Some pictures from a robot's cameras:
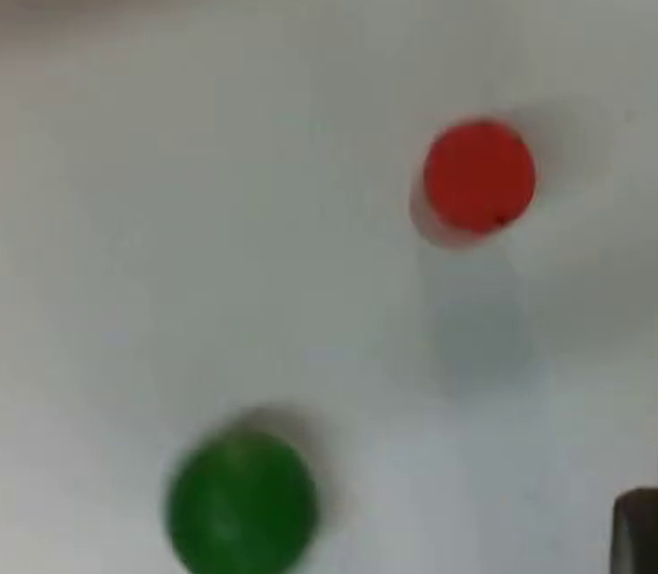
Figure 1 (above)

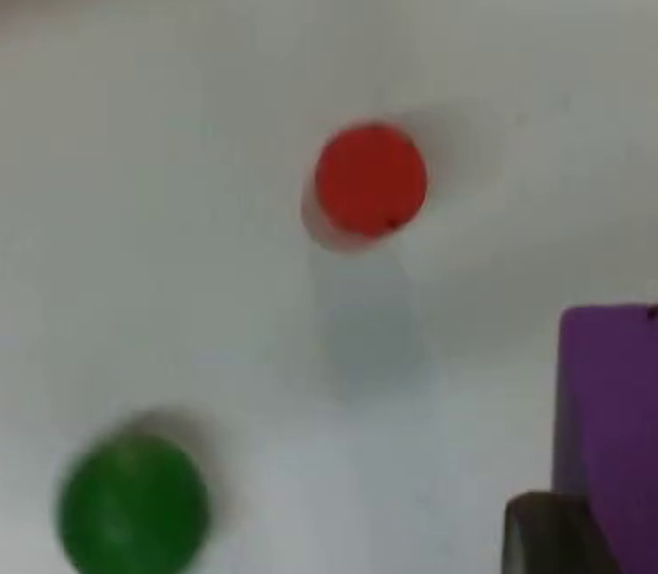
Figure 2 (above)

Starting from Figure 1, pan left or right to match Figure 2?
right
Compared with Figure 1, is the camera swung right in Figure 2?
yes
